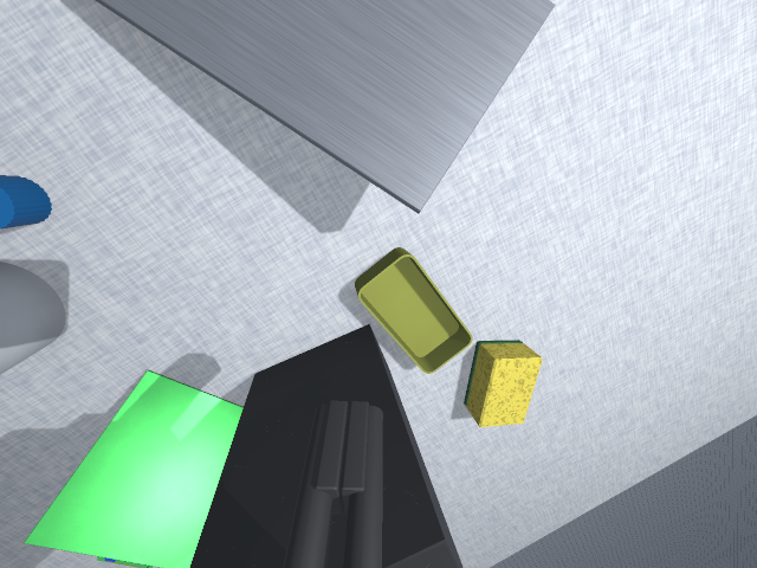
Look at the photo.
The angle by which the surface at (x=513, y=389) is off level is 0 deg.
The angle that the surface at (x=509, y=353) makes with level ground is 89 deg.
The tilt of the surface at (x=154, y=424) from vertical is 55 deg.
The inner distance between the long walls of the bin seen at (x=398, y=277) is 0.058 m.
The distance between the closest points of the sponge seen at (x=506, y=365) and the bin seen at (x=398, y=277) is 0.029 m.
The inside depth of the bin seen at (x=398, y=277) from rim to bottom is 0.027 m.
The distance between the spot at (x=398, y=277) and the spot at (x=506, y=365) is 0.146 m.
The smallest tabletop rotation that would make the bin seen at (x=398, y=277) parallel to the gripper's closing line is 51 deg.
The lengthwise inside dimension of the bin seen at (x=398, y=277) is 0.118 m.
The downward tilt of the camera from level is 68 deg.
